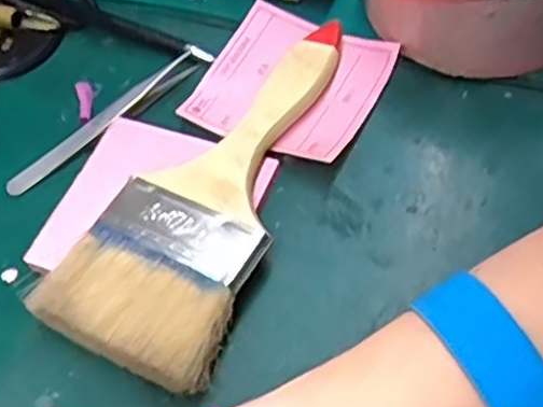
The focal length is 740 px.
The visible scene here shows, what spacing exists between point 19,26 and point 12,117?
0.056 m

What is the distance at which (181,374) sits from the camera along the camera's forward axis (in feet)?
0.892

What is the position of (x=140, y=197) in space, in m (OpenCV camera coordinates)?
(-0.056, -0.003, 0.316)

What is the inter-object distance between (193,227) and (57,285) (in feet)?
0.190

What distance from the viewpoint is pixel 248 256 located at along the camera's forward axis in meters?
0.297

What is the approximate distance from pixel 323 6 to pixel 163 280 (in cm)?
19.2

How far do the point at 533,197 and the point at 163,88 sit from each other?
18.7cm

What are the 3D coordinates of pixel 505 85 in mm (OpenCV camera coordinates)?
(115, -58, 356)

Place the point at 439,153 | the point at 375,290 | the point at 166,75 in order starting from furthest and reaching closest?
the point at 166,75
the point at 439,153
the point at 375,290

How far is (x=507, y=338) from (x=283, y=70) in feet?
0.670

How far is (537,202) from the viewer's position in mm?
324

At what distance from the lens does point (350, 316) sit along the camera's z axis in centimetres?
30.2

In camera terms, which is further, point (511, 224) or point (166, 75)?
point (166, 75)

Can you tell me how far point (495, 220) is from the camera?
12.60 inches

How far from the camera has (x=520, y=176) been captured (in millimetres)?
332

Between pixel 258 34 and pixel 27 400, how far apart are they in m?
0.208

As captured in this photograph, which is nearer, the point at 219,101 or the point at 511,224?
the point at 511,224

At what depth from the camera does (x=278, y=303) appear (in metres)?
0.309

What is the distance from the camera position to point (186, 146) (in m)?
0.346

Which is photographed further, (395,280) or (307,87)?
(307,87)

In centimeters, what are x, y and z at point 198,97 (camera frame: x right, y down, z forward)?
(-3.6, -5.3, 36.6)

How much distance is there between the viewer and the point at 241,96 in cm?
36.8

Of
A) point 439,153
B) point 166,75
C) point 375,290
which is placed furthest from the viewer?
point 166,75
